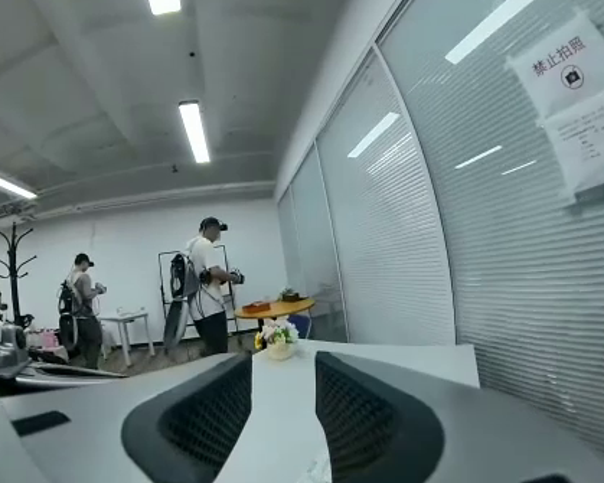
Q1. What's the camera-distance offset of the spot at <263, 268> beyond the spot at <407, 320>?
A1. roughly 304 cm

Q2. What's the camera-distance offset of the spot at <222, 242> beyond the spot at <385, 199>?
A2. roughly 286 cm

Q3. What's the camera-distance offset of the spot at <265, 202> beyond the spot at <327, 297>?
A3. roughly 218 cm

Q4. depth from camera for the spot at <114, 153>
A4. roughly 335 cm

